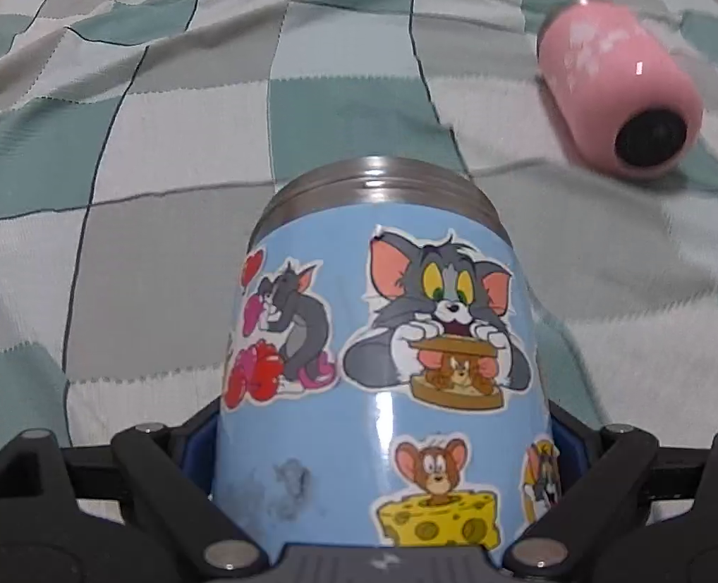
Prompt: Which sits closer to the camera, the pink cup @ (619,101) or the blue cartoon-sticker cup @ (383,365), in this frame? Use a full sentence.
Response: Measured from the camera, the closer of the pink cup @ (619,101) and the blue cartoon-sticker cup @ (383,365) is the blue cartoon-sticker cup.

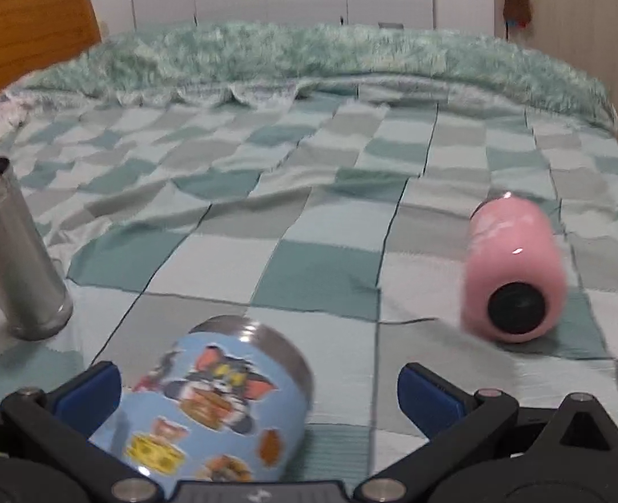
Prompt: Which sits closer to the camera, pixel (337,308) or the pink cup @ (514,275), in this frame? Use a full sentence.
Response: Measured from the camera, the closer of pixel (337,308) and the pink cup @ (514,275) is the pink cup @ (514,275).

